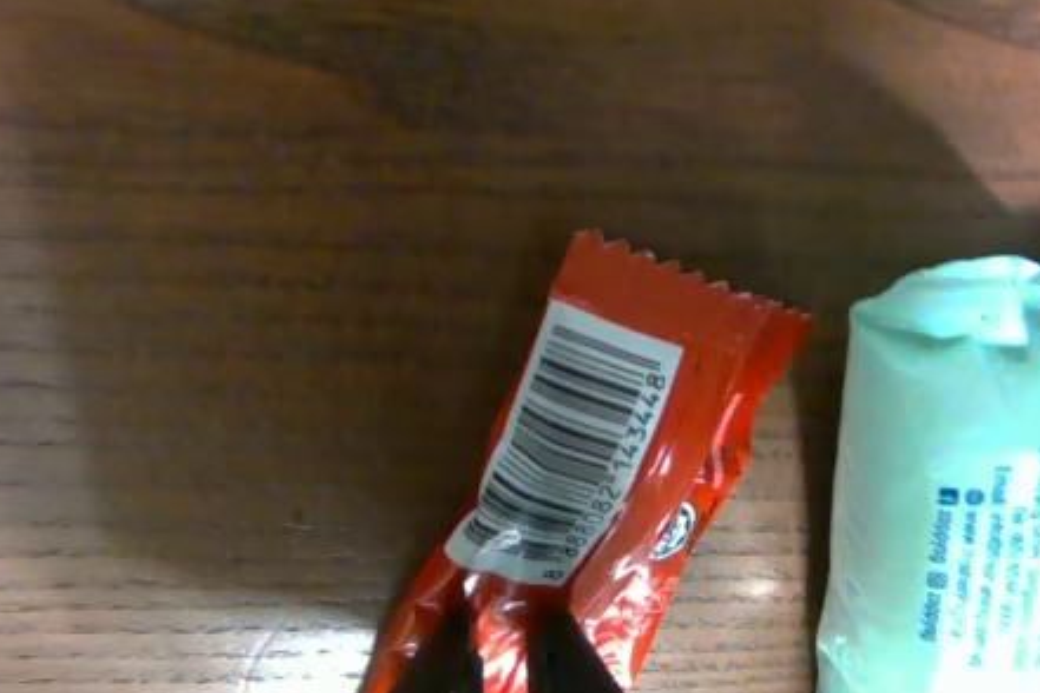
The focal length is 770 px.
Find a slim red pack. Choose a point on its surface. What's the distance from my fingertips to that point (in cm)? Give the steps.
Where the fingertips would meet: at (488, 651), depth ≈ 9.5 cm
Slim red pack: at (661, 347), depth ≈ 7.8 cm
Ahead = object depth - fingertip depth = 7.8 - 9.5 = -1.7 cm
Right of the fingertips ≈ 1.8 cm
Down from the fingertips ≈ -3.7 cm
Total distance = √(ahead² + right² + down²) = √((-1.7)² + 1.8² + (-3.7)²) = 4.5 cm
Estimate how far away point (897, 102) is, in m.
0.082
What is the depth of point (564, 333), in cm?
7.8
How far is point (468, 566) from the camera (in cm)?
8.6
